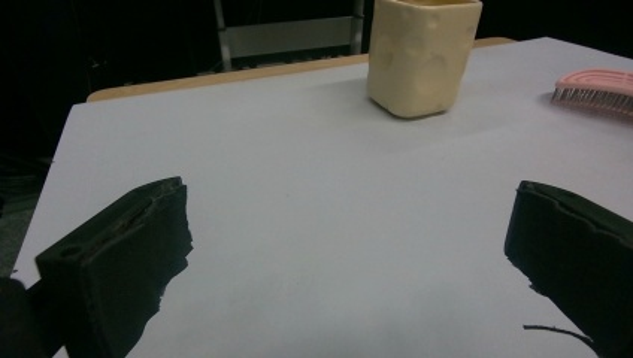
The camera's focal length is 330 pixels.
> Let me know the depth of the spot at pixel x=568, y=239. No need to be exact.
7 centimeters.
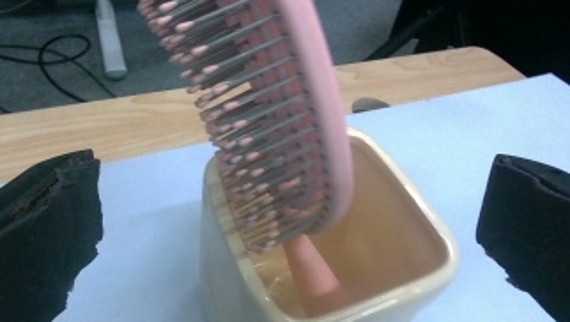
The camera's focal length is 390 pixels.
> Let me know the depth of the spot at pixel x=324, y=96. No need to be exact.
9 centimeters.
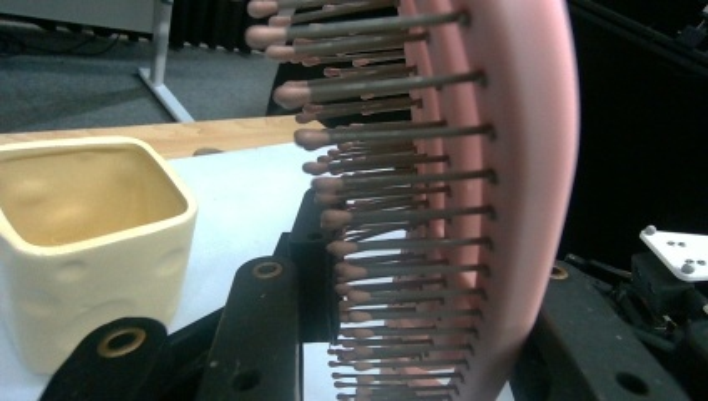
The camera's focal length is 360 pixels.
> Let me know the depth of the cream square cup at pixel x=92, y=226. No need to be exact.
24 centimeters.
